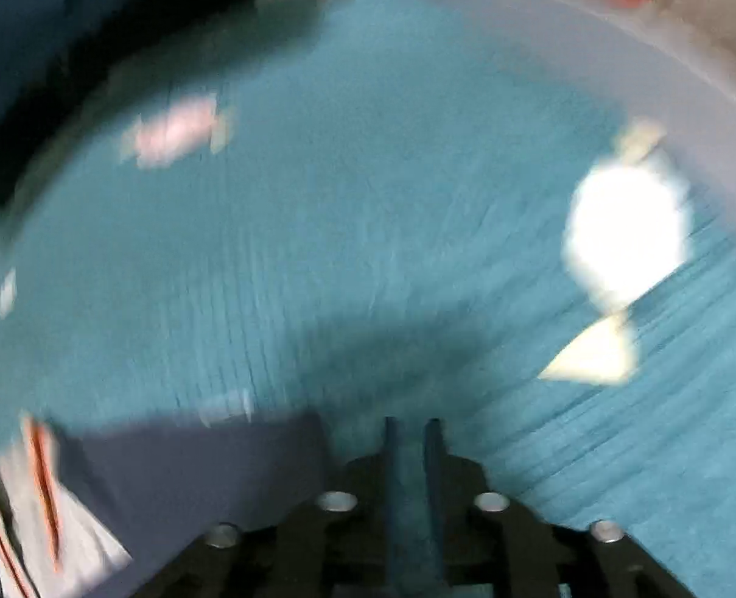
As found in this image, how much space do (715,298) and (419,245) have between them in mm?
162

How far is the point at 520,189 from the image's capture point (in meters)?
0.185

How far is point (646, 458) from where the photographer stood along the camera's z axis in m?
0.114

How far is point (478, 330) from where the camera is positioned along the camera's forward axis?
156 mm

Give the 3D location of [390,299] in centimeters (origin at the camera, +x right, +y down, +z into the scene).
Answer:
(1.0, 0.0, 17.1)

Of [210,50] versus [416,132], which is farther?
[210,50]

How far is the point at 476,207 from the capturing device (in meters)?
0.185

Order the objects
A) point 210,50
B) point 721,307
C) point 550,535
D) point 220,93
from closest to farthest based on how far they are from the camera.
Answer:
point 550,535 → point 721,307 → point 220,93 → point 210,50

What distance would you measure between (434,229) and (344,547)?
152 mm

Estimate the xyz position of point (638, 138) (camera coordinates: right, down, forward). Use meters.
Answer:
(0.171, -0.111, 0.181)

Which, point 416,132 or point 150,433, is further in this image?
point 416,132

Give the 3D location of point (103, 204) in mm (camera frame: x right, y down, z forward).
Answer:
(-244, -93, 275)

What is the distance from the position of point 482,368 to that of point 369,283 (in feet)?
0.214

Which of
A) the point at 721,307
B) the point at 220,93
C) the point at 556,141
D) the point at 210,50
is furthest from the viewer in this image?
the point at 210,50

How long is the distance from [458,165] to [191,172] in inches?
7.65

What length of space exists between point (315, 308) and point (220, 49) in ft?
1.364

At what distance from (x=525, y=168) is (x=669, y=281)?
0.101 metres

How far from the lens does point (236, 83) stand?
0.310 metres

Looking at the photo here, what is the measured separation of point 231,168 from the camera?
0.243 metres

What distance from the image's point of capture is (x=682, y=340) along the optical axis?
13.0 centimetres

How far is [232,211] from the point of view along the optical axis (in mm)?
221

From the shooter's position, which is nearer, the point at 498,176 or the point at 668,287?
the point at 668,287

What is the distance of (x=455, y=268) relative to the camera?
0.171 metres
